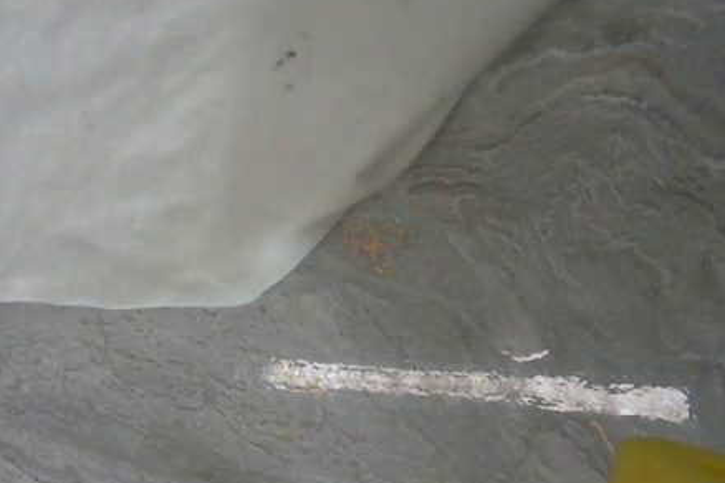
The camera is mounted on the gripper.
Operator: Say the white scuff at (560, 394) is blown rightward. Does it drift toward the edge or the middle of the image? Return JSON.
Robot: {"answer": "the edge"}
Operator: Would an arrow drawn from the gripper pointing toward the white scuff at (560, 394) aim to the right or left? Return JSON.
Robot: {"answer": "right"}
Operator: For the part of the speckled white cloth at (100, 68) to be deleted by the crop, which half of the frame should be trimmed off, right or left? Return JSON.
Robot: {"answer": "left"}
